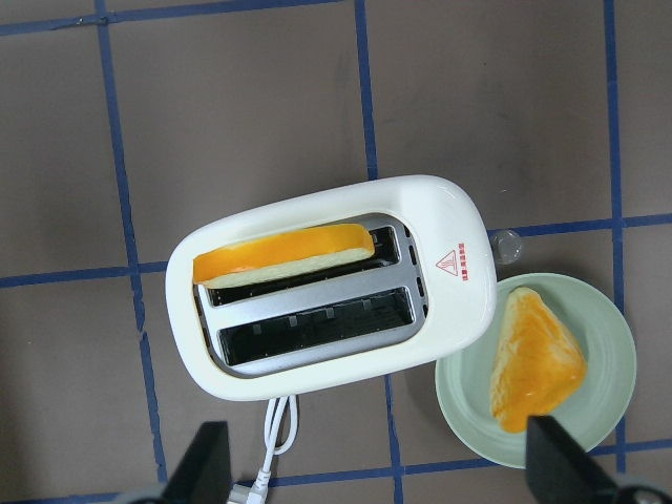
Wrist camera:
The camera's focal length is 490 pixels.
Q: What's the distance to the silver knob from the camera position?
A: Roughly 343 millimeters from the viewpoint.
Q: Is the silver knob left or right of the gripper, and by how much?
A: Close to 108 millimeters right.
